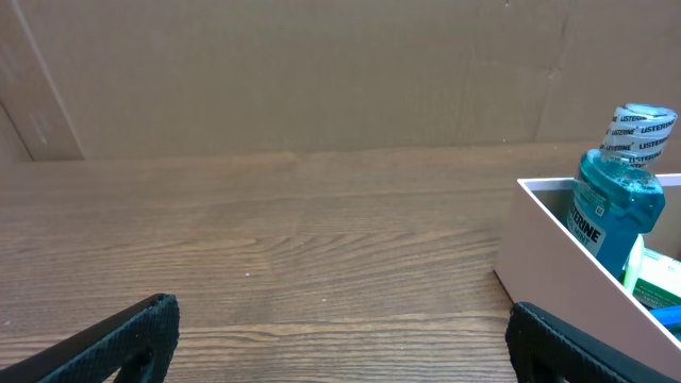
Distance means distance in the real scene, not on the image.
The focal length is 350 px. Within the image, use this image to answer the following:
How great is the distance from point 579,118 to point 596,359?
0.685m

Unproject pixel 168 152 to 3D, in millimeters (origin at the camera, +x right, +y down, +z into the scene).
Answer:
(-308, -71, 612)

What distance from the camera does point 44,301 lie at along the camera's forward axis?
0.324 metres

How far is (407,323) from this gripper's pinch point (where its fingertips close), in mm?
221

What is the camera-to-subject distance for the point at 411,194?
0.480 metres

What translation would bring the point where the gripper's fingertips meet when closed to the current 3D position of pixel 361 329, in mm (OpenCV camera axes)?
(17, 81, 195)

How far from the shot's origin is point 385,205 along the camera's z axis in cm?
45.7

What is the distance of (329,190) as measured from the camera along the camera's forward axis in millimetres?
494

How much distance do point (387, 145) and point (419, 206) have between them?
199 millimetres

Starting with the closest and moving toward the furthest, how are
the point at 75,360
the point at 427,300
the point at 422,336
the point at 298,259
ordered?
the point at 75,360 < the point at 422,336 < the point at 427,300 < the point at 298,259

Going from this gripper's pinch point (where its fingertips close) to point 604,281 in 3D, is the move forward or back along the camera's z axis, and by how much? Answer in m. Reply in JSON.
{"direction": "forward", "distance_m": 0.100}

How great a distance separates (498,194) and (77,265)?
1.697ft

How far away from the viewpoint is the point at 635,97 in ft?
1.954

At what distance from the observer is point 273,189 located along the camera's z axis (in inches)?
19.76

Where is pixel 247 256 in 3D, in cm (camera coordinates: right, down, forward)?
(-10.2, 7.0, 37.4)

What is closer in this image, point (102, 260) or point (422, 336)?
point (422, 336)

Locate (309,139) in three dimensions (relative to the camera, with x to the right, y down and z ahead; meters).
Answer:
(-0.057, -0.093, 0.609)

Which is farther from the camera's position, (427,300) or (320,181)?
(320,181)

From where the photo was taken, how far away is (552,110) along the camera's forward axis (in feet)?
1.974

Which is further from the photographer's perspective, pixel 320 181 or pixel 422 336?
pixel 320 181

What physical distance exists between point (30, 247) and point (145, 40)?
1.056 ft

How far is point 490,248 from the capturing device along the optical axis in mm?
376

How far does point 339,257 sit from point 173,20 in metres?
0.426

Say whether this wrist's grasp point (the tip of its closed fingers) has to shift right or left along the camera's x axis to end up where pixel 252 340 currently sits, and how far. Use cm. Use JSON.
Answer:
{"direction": "left", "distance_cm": 7.2}

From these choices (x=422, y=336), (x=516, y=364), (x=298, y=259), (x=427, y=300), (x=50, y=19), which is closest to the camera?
(x=516, y=364)

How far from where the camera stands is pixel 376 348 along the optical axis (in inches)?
10.81

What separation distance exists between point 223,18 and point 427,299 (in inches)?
18.60
